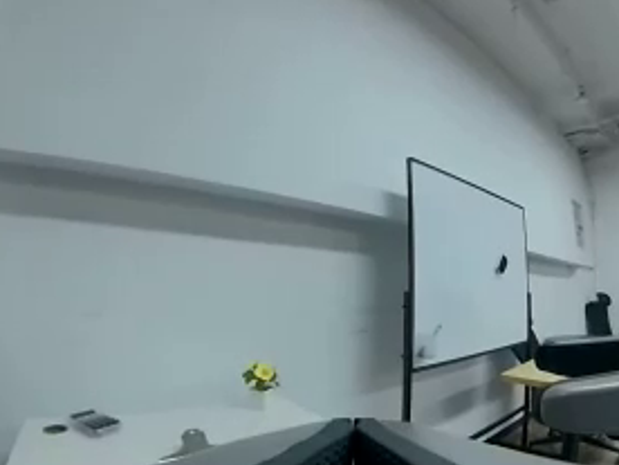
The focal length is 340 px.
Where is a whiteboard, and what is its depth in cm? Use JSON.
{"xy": [469, 302], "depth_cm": 158.7}
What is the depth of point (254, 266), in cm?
125.4
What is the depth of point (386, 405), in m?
1.58
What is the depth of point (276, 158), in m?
1.20
